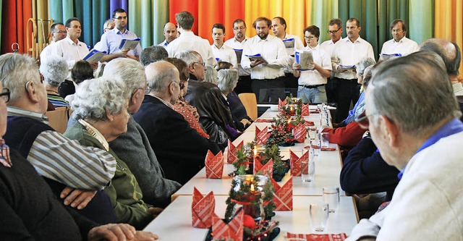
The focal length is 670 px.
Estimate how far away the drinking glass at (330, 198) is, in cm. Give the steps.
Endpoints: (331, 187), (331, 212)
Physical span ~ 10.0 cm
Span in pixels = 212 - 187 = 25 px
Distance = focal length * physical span / span in pixels = 670 * 10.0 / 25 = 268.0 cm
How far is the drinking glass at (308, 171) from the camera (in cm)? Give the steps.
Endpoints: (307, 160), (307, 182)
Physical span ~ 11.0 cm
Span in pixels = 182 - 160 = 22 px
Distance = focal length * physical span / span in pixels = 670 * 11.0 / 22 = 335.0 cm
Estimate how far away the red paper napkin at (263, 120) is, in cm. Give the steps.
Endpoints: (255, 120), (273, 120)
Physical span ~ 17.4 cm
Span in pixels = 273 - 255 = 18 px
Distance = focal length * physical span / span in pixels = 670 * 17.4 / 18 = 647.7 cm
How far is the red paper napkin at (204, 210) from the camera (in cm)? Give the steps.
Endpoints: (210, 191), (205, 228)
Physical span ~ 13.6 cm
Span in pixels = sqrt((210 - 205)**2 + (228 - 191)**2) = 37 px
Distance = focal length * physical span / span in pixels = 670 * 13.6 / 37 = 246.3 cm
